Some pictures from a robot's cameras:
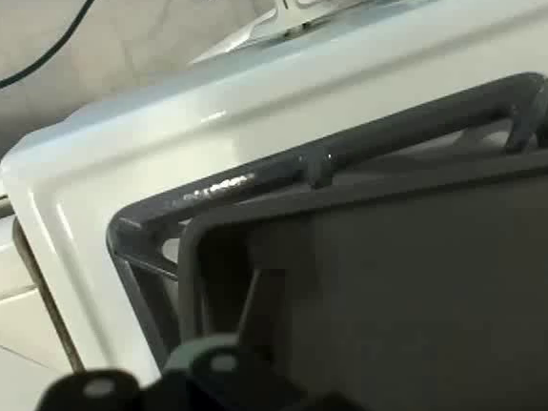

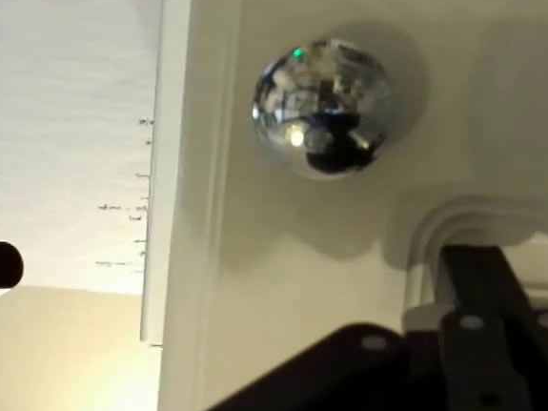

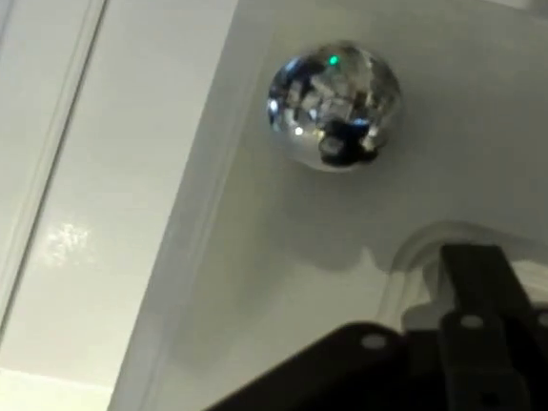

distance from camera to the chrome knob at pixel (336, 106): 16.7 cm.
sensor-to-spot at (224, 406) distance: 10.5 cm.
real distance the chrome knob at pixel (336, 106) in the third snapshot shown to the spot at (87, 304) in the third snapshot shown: 70.7 cm.
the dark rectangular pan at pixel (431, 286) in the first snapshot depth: 36.8 cm.
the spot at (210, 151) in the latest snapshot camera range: 18.2 cm.
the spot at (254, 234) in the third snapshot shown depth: 17.9 cm.
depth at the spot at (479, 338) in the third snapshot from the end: 37.0 cm.
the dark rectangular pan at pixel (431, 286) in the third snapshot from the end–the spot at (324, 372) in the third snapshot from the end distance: 7.7 cm.
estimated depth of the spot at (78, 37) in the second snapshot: 177.2 cm.
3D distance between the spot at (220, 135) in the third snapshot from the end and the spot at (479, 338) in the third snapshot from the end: 18.0 cm.
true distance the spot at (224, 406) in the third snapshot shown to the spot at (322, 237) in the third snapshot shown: 7.8 cm.
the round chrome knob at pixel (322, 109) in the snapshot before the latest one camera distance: 16.9 cm.
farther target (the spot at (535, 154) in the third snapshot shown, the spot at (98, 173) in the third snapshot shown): The spot at (98, 173) in the third snapshot shown.
